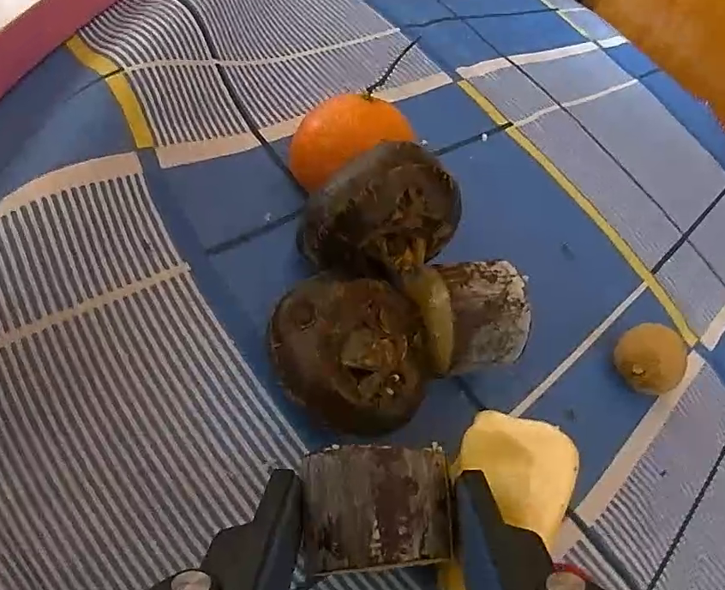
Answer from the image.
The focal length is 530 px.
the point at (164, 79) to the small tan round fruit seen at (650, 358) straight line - 8 in
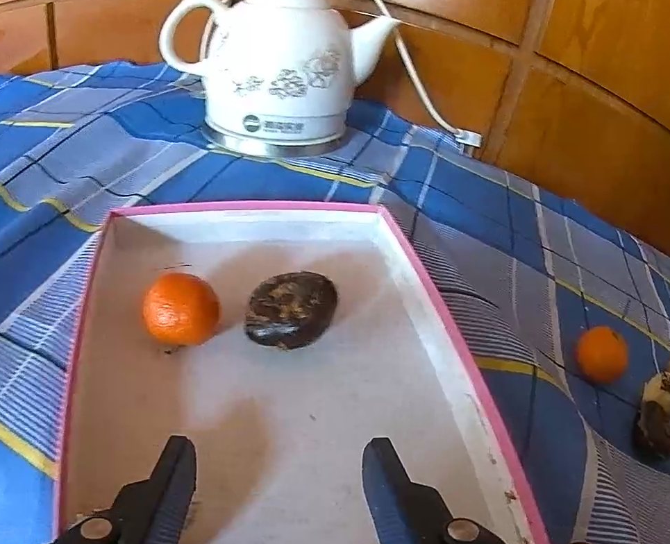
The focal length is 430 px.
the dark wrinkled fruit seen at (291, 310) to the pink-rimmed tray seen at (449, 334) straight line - 3 in
